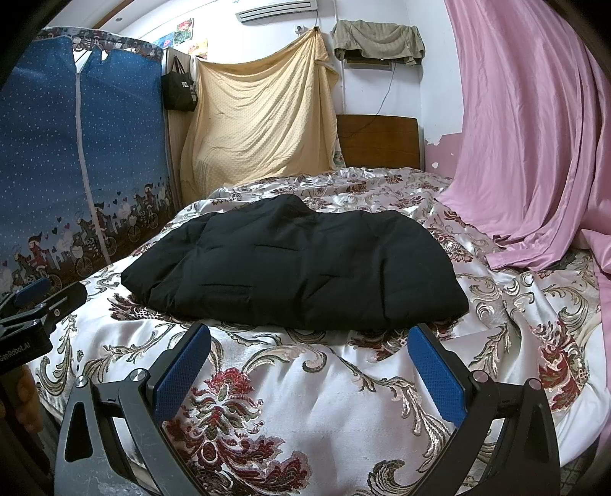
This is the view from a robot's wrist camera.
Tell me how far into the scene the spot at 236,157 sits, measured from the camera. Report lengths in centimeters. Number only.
143.0

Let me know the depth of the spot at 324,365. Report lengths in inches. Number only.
7.1

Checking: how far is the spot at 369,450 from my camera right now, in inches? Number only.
4.4

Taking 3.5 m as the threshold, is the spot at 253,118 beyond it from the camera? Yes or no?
No

